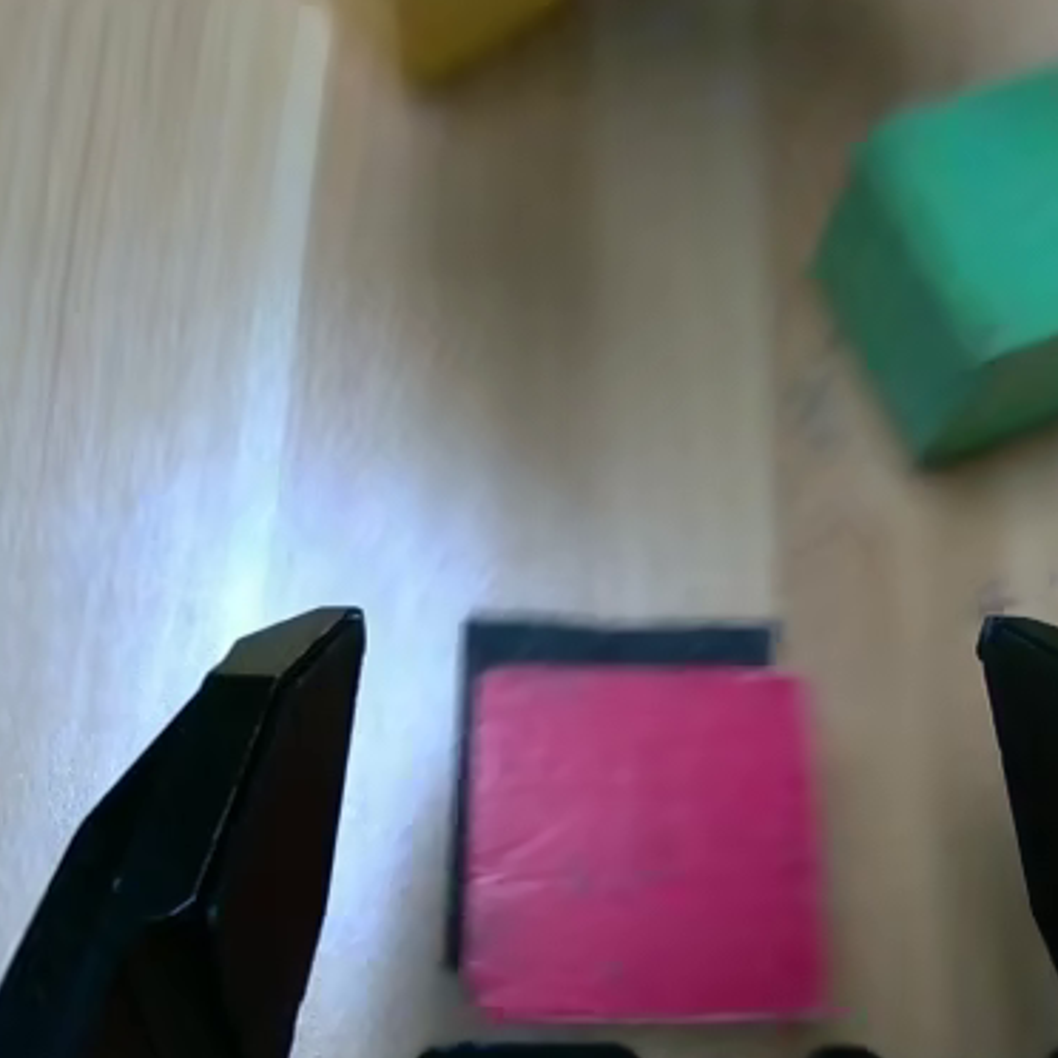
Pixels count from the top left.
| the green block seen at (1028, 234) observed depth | 0.16 meters |
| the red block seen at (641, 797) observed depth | 0.13 meters |
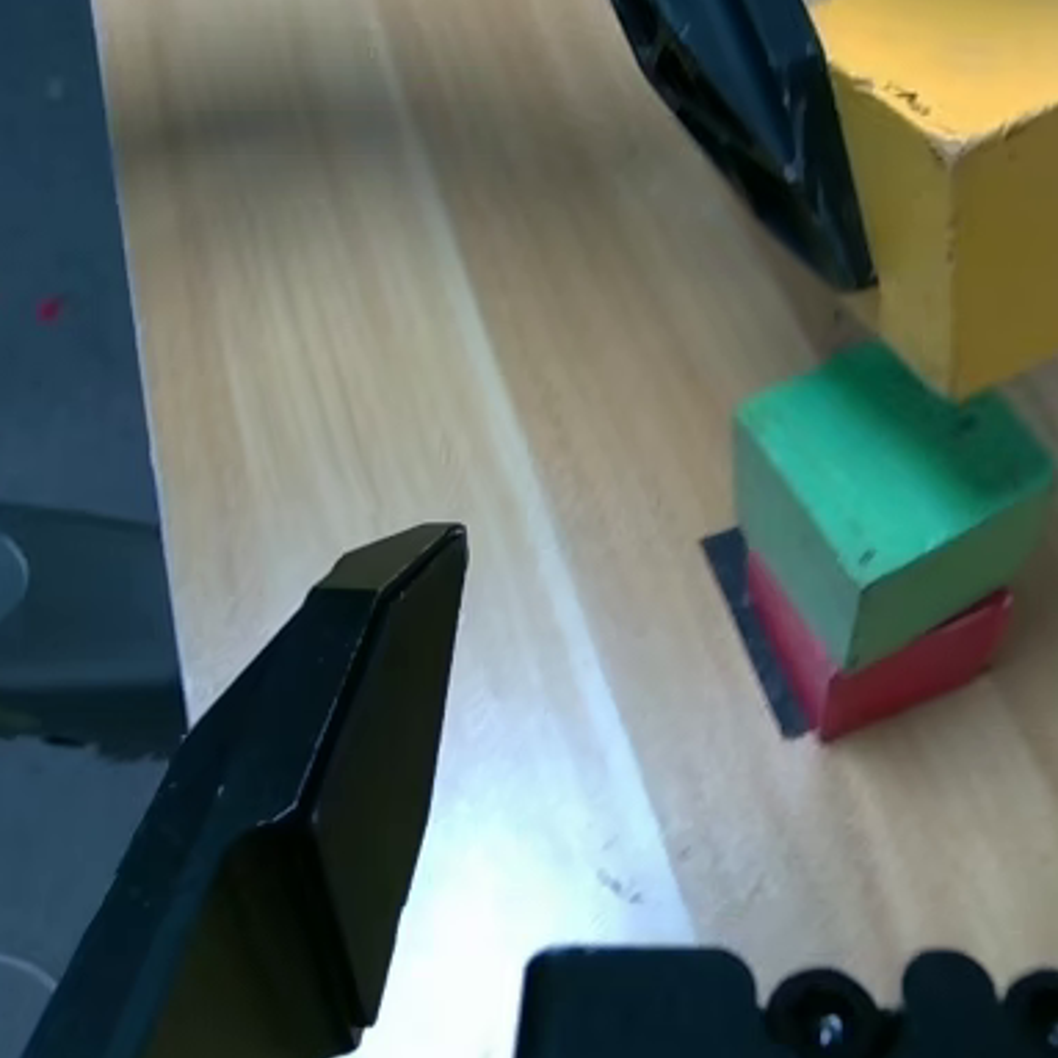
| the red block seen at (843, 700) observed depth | 0.22 meters |
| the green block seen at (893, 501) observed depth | 0.18 meters |
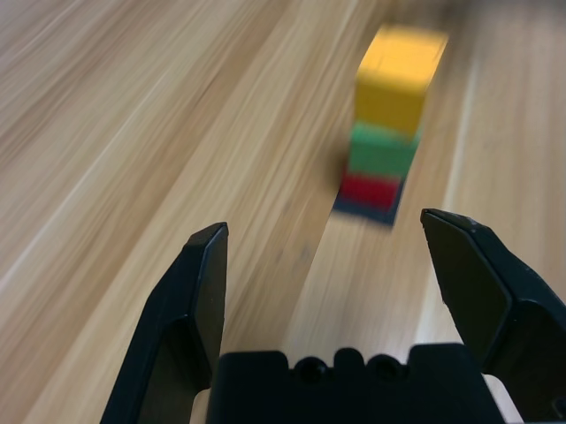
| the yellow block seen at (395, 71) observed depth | 0.18 meters |
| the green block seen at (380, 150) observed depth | 0.22 meters |
